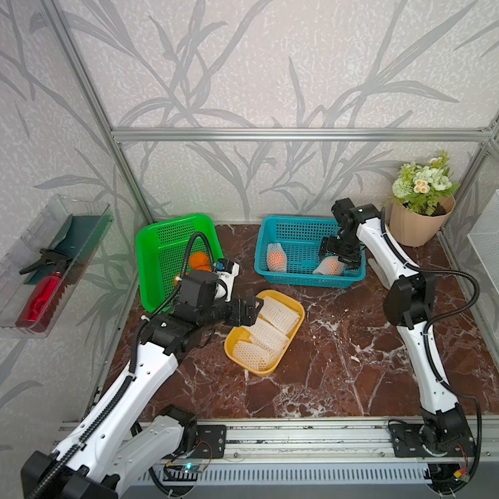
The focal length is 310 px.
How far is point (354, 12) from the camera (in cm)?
74.1
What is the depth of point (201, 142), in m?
1.005
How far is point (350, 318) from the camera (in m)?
0.971
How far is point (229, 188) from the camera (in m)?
1.148
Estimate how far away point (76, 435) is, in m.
0.407
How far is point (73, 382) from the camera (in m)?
0.831
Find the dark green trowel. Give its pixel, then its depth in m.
(87, 233), 0.704 m
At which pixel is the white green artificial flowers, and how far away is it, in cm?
(425, 188), 88.6 cm
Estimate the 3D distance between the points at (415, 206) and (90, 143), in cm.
100.1
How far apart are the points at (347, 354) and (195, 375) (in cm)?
43.7
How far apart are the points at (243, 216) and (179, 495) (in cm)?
88.9
